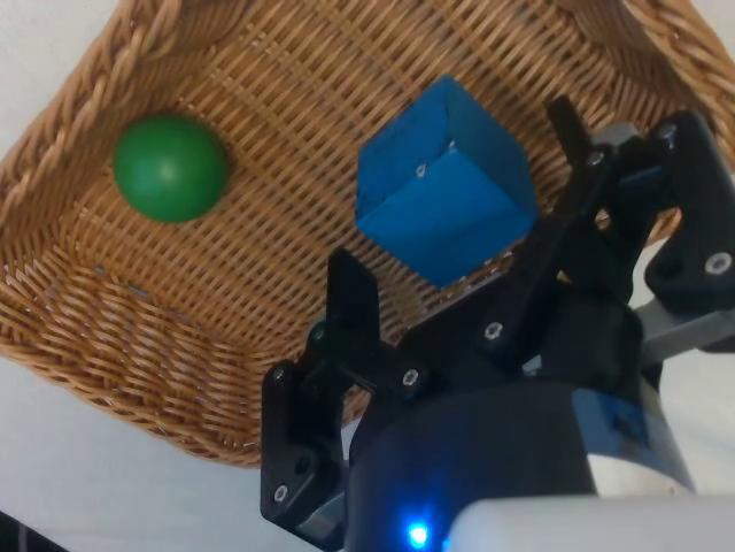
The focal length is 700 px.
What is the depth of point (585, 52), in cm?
26.6
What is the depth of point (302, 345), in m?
0.377
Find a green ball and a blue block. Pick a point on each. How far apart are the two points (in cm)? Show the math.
Green ball: at (172, 167), depth: about 26.6 cm
Blue block: at (448, 198), depth: about 24.5 cm
Offset in the image plane: about 10.3 cm
Depth offset = 26.6 - 24.5 = 2.1 cm
Total distance = sqrt(offset in the image plane^2 + depth offset^2) = sqrt(10.3^2 + 2.1^2) = 10.5 cm
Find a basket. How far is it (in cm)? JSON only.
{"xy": [162, 322], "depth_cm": 36.3}
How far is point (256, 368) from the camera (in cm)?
38.7
